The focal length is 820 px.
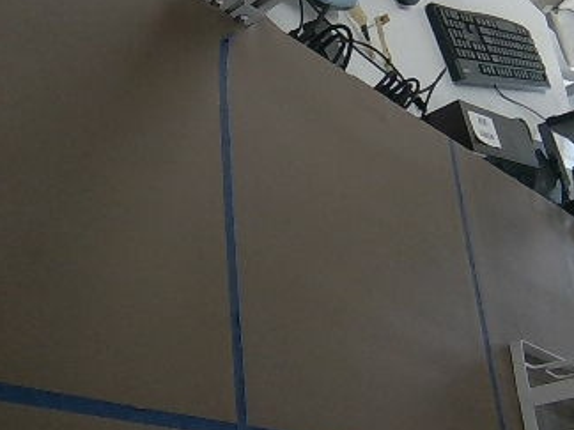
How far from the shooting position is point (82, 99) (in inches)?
22.57

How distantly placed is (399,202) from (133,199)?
37.6 centimetres

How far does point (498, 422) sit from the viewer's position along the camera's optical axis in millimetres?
876

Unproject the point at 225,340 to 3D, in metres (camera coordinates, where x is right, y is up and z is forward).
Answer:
(-0.045, -0.092, 0.603)

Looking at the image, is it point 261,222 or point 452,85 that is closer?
point 261,222

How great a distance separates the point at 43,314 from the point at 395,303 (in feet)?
1.328

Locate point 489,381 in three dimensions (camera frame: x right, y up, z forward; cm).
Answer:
(21.3, -17.5, 89.4)

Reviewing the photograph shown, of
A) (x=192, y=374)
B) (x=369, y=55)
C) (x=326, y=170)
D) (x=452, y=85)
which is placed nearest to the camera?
(x=192, y=374)

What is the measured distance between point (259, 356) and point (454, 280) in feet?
1.160

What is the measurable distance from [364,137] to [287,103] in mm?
123

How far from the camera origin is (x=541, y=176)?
1424mm

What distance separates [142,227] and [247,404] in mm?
149

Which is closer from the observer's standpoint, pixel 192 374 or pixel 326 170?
pixel 192 374

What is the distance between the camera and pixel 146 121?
2.022 ft

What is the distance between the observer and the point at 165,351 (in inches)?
21.85

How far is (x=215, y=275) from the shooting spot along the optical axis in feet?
2.030

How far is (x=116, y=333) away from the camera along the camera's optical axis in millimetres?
526

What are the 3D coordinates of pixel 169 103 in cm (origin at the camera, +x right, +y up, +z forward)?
(-9.3, 8.8, 64.3)

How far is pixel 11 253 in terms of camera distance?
19.09 inches

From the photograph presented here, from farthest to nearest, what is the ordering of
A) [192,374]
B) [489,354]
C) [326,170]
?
1. [489,354]
2. [326,170]
3. [192,374]

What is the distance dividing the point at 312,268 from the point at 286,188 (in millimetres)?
74

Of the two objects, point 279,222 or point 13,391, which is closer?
point 13,391

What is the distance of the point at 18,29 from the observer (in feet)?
1.798
